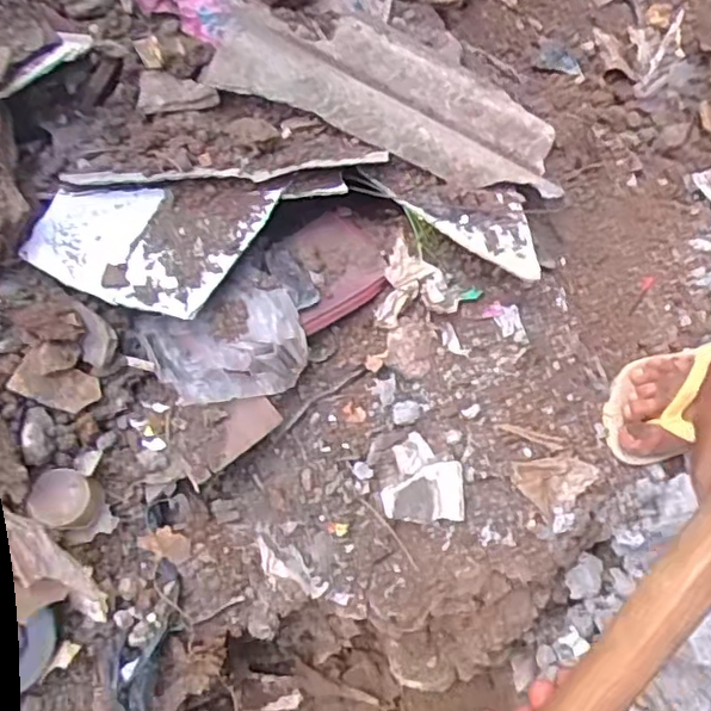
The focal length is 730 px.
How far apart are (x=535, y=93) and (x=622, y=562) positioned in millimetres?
503

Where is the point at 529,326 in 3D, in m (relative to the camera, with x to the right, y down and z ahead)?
(0.163, -0.027, 0.687)

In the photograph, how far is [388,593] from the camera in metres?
0.64

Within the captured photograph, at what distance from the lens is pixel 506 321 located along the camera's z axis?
677 mm

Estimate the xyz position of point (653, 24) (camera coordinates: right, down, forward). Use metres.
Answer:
(0.362, -0.402, 0.892)

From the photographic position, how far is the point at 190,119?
0.60 meters

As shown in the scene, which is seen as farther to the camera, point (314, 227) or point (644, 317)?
point (644, 317)

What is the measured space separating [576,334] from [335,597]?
331 millimetres

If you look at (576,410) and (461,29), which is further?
(461,29)

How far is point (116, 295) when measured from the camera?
58.6 cm

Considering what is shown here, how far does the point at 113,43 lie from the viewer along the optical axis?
0.60m

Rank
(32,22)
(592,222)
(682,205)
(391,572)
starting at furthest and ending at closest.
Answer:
(682,205), (592,222), (391,572), (32,22)

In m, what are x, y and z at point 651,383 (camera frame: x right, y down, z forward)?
(0.284, 0.027, 0.703)

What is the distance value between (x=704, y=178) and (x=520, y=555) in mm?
498

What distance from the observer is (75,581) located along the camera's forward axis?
0.53 m

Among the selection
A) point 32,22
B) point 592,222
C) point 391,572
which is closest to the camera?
point 32,22

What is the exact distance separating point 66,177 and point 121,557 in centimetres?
31.3

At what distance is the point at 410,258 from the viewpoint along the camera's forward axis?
0.66 meters

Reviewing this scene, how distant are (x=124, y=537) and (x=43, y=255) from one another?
23.6 centimetres

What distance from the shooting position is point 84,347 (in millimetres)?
573

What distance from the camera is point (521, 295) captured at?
27.00 inches

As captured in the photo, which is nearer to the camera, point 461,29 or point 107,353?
point 107,353

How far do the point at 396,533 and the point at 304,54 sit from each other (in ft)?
1.36
